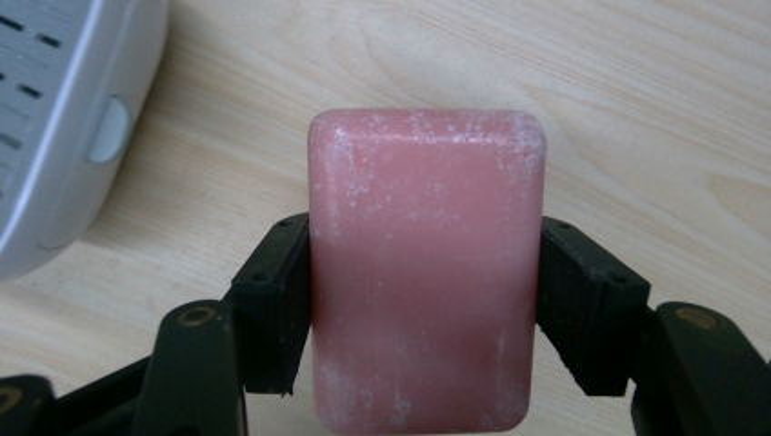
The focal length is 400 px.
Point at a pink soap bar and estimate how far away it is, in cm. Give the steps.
Position in the image: (426, 177)
Edge pixels: (313, 271), (535, 271)
Span in pixels = 535 - 313 = 222 px
Real span ≈ 4.6 cm
Depth = focal length * real span / span in pixels = 400 * 4.6 / 222 = 8.3 cm
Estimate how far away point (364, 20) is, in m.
0.157
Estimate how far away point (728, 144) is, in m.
0.162
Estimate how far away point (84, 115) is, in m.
0.112
